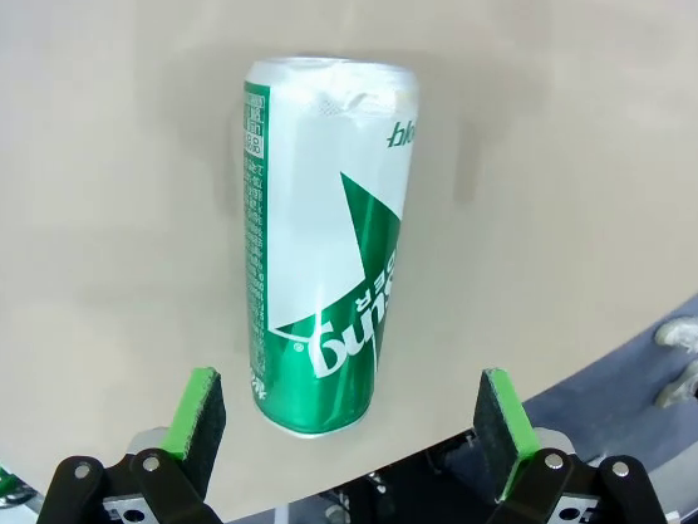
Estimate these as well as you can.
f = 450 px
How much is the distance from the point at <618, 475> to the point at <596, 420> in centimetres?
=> 188.6
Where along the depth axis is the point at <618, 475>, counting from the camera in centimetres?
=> 8.1
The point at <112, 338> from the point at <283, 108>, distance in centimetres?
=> 15.5
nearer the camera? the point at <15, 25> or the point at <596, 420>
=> point at <15, 25>
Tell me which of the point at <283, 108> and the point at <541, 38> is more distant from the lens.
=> point at <541, 38>
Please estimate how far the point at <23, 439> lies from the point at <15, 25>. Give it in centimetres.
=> 26.2
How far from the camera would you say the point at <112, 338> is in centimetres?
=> 20.2
